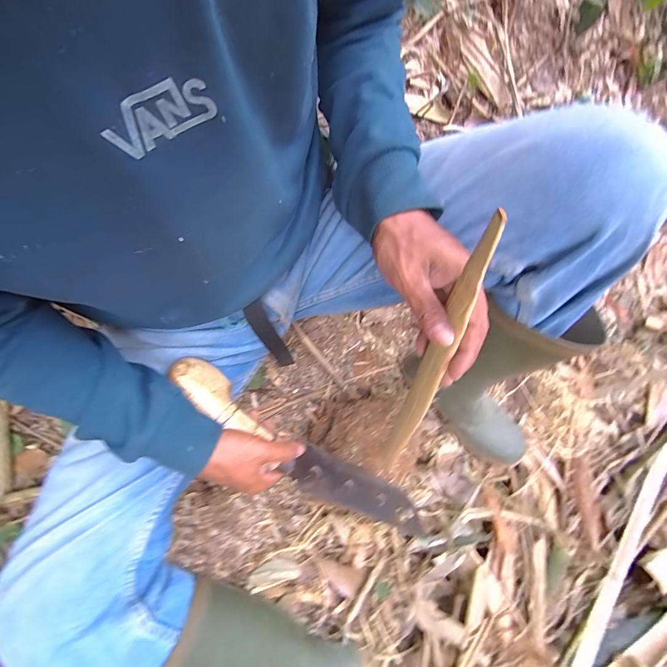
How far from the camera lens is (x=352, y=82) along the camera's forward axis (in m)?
0.299

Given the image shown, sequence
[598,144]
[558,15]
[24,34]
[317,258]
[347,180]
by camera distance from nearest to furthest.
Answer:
1. [24,34]
2. [598,144]
3. [347,180]
4. [317,258]
5. [558,15]

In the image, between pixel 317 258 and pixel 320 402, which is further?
pixel 320 402

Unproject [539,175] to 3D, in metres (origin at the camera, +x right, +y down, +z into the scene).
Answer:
(0.144, -0.111, 0.243)

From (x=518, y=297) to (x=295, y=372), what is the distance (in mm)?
368

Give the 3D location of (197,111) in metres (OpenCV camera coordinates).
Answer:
(-0.074, -0.120, 0.188)

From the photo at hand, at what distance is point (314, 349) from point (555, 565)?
21.68 inches

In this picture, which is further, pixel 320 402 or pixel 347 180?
pixel 320 402

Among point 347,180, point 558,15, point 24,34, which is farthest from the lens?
point 558,15

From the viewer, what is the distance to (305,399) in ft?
1.915

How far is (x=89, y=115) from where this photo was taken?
0.539 feet

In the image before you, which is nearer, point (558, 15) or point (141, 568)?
point (141, 568)

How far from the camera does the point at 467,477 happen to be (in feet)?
1.950

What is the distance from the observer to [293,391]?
57.4 cm

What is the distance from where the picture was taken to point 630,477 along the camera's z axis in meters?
0.688

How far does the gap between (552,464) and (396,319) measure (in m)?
0.374

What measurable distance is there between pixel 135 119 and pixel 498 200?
9.54 inches

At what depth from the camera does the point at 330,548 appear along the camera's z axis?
0.557m

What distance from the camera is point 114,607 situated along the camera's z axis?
370mm

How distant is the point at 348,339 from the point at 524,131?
0.401 meters

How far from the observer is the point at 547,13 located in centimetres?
86.0

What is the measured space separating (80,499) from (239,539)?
0.799ft

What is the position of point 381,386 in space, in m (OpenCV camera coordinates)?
(0.083, 0.093, 0.607)
